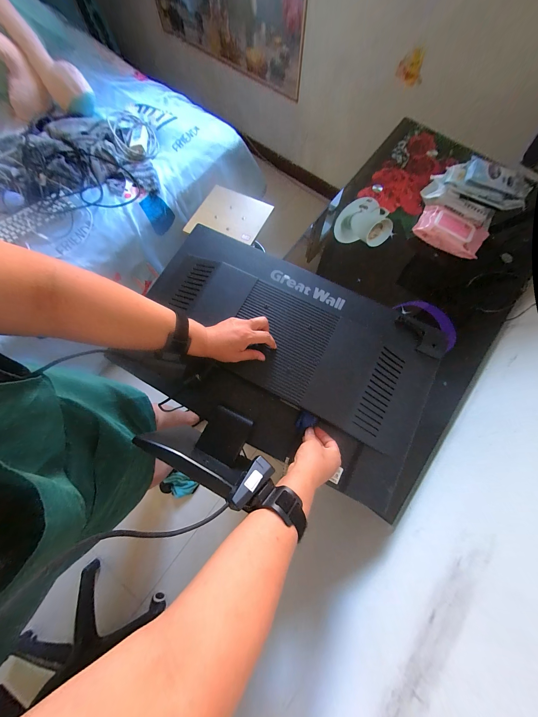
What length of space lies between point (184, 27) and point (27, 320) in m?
2.21

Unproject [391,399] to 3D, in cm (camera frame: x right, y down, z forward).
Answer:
(24.4, 8.1, 46.3)

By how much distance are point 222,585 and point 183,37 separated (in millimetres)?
2513

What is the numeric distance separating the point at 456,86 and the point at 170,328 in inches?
56.19

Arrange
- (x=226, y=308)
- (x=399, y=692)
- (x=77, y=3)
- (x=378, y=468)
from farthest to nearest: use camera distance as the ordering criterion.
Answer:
(x=77, y=3), (x=226, y=308), (x=378, y=468), (x=399, y=692)

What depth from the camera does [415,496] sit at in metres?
0.46

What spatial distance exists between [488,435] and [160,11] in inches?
105.45

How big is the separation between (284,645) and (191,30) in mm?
2557

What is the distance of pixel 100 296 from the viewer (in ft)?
0.94

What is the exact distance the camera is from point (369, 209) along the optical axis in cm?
62.7

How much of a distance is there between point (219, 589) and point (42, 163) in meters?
1.35

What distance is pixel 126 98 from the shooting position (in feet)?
3.63

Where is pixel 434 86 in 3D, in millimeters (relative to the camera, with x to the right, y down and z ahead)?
(640, -1052, 898)

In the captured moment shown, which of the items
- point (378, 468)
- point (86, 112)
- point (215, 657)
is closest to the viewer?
point (215, 657)

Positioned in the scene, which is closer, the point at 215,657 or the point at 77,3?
the point at 215,657

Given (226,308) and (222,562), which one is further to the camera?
(226,308)

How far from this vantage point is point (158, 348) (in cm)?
36.9

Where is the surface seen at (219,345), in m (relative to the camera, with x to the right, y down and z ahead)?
(-0.085, -0.022, 0.402)

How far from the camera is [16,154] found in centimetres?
86.5

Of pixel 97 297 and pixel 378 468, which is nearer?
pixel 97 297

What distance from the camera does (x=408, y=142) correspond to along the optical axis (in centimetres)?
67.0

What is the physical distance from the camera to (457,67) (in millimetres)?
843

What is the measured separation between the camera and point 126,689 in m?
0.15
